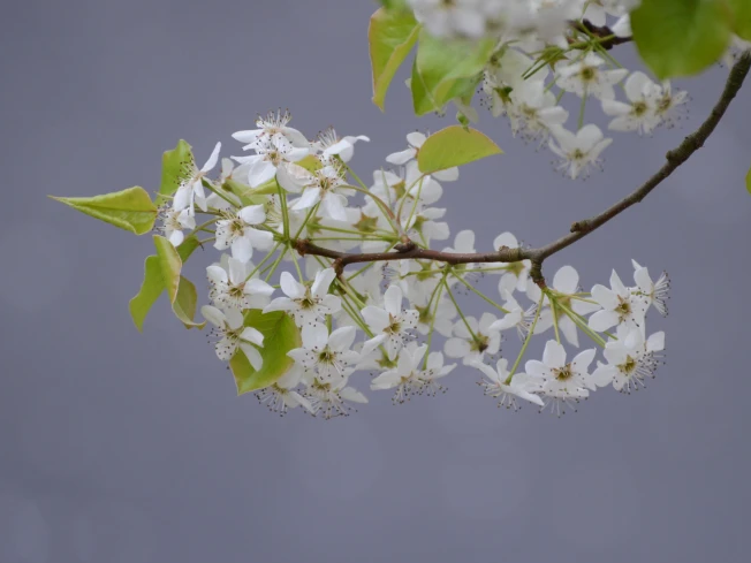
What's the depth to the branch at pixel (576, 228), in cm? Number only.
45
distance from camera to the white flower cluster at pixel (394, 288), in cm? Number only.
46
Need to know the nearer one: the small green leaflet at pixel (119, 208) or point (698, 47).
point (698, 47)
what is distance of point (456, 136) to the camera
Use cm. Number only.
44
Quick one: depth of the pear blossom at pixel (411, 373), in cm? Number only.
47
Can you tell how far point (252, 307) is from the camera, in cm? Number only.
45
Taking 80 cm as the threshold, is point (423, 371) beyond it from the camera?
No.
